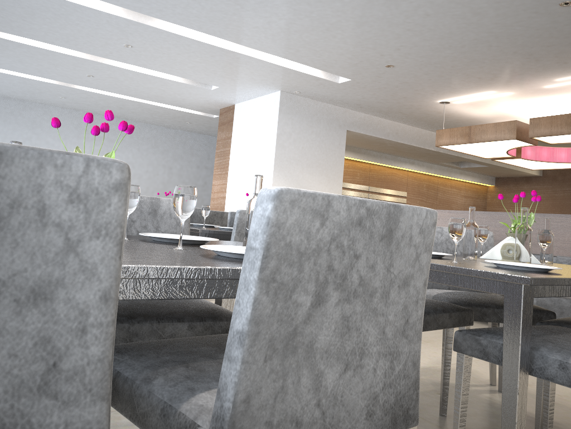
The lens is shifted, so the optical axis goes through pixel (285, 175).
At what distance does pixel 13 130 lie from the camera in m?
8.92

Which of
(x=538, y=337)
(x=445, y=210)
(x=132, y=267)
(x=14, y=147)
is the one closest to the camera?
(x=14, y=147)

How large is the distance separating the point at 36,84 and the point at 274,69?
415 cm

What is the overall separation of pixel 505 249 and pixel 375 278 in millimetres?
1196

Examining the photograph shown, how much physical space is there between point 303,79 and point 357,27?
180cm

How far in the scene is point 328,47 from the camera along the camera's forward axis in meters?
4.98

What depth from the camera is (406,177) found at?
396 inches

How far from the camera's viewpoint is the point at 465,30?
4.29 metres

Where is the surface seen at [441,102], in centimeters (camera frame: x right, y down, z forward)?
(211, -99, 665)

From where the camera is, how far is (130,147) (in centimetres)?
1013

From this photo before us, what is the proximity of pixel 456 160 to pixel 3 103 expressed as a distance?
8.42 m

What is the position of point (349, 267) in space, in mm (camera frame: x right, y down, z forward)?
(94, 135, 730)

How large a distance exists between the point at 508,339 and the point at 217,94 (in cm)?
646

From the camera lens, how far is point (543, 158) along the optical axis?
23.3 feet

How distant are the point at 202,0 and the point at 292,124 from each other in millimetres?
2945

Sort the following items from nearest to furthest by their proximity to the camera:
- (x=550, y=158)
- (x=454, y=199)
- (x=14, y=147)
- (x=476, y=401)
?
(x=14, y=147)
(x=476, y=401)
(x=550, y=158)
(x=454, y=199)

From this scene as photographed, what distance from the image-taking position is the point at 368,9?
159 inches

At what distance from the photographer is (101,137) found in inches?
386

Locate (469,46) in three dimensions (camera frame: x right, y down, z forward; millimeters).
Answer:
(1724, -1213, 4624)

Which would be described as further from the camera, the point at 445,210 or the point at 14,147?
the point at 445,210

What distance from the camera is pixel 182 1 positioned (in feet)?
13.8

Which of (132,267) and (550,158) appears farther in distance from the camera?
(550,158)

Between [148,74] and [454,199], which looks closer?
[148,74]
